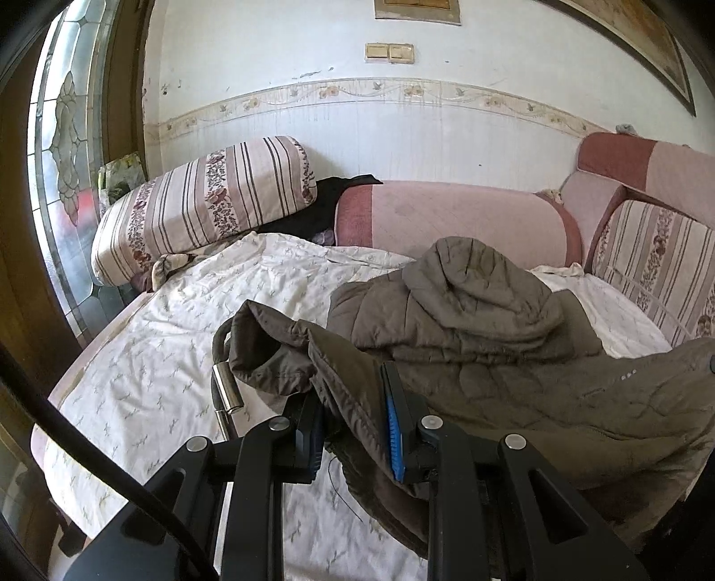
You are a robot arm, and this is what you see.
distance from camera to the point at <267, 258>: 71.7 cm
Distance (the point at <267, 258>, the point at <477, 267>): 52.9 cm
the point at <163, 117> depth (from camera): 81.5 cm
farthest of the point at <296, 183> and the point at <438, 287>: The point at <296, 183>
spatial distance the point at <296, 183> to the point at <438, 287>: 49.8 cm
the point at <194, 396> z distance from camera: 33.3 cm
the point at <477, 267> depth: 43.7 cm
